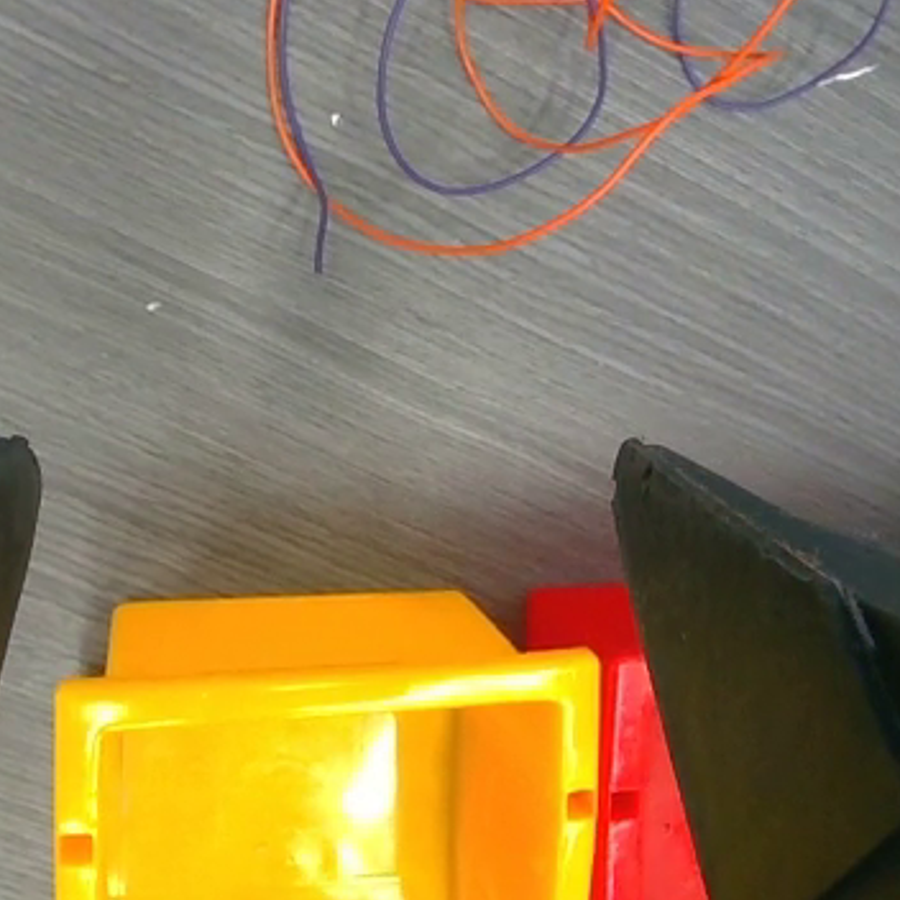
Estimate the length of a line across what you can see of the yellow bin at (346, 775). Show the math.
Physical span: about 11.7 cm
Opposite edges: (57, 774), (594, 774)
Span in pixels = 594 - 57 = 537 px
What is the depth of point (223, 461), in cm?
28.3
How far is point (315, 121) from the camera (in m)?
0.281
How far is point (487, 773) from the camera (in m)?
0.268
